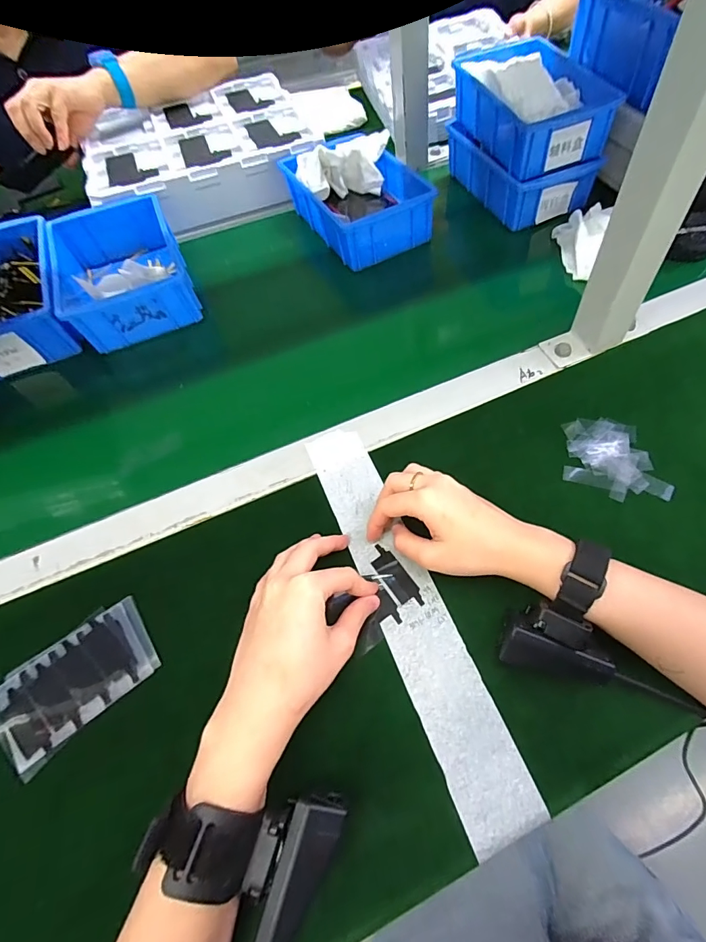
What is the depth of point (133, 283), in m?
0.48
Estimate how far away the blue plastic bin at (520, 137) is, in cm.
55.1
